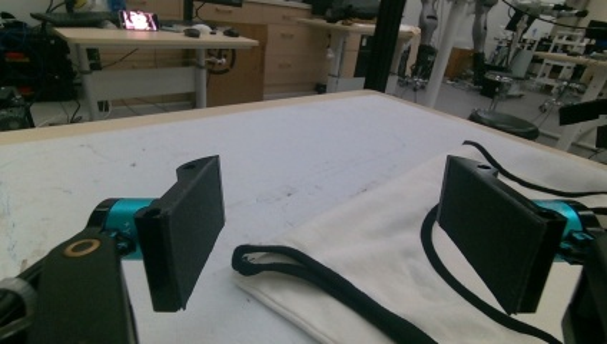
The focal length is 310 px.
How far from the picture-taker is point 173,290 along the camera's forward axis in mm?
72

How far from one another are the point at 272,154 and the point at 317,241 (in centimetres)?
14.7

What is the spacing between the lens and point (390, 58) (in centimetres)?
144.5

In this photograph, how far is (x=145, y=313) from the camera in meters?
0.161

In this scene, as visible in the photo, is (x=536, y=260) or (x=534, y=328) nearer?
(x=536, y=260)

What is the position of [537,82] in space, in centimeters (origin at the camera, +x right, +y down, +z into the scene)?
(299.9, -114.9, 395.2)

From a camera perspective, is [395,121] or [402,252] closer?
[402,252]

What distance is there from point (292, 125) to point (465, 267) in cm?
28.5

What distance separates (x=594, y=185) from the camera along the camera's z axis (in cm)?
38.5

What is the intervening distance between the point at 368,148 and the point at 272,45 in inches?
96.08

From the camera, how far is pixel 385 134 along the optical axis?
0.454 meters

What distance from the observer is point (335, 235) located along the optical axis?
23.5 cm

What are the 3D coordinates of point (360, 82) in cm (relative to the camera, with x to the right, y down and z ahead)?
(44.1, -70.2, 243.5)

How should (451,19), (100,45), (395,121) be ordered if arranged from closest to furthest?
1. (395,121)
2. (100,45)
3. (451,19)

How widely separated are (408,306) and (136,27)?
5.413 ft

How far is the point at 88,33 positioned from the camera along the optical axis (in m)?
1.221

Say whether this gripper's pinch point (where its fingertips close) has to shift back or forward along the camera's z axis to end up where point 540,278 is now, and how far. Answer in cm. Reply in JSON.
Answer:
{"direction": "back", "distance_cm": 4.4}

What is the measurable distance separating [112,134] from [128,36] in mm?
1163

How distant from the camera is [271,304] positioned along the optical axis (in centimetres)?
17.5

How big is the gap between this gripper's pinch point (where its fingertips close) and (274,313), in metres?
0.094

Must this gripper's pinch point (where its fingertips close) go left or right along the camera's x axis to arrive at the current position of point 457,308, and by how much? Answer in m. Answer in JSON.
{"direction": "right", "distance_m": 0.084}

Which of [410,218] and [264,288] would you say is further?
[410,218]

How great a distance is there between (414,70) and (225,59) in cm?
141.8

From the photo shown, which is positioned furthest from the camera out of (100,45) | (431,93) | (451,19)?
(431,93)

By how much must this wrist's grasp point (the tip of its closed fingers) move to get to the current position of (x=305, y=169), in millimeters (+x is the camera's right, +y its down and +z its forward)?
(-8, -10, 212)

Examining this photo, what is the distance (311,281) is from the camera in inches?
7.35

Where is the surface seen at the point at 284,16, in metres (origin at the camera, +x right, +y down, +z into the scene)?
(-0.160, -1.268, 2.526)
